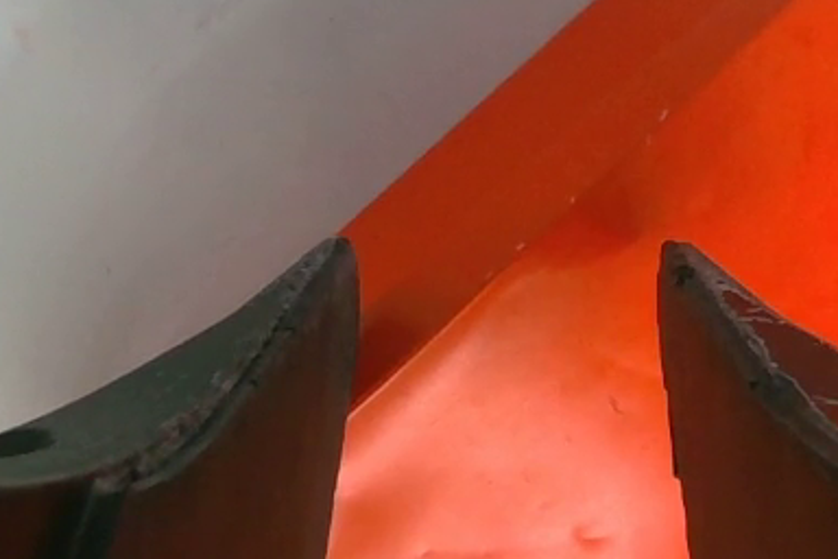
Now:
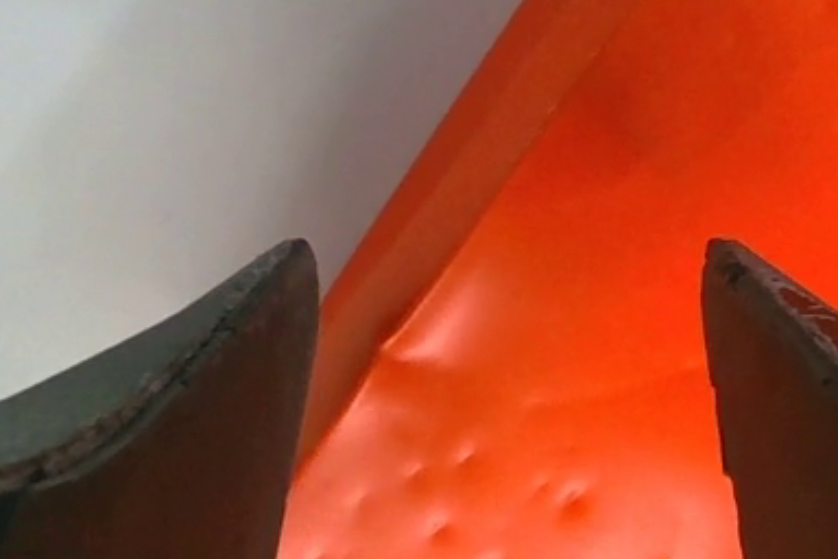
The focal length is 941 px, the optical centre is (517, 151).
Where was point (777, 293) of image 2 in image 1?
on the gripper
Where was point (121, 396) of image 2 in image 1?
on the gripper
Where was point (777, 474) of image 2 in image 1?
on the gripper
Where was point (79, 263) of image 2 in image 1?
out of view
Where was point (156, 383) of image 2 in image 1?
on the gripper
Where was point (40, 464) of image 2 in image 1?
on the gripper
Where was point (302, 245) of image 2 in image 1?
on the gripper
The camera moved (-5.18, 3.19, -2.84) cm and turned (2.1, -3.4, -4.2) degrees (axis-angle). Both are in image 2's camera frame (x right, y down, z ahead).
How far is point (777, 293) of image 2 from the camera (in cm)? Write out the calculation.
Same point in image 1: it moves with the camera, so can't triangulate
Depth ≈ 11.6 cm
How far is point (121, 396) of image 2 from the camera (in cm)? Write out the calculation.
Same point in image 1: it moves with the camera, so can't triangulate
Depth ≈ 8.6 cm
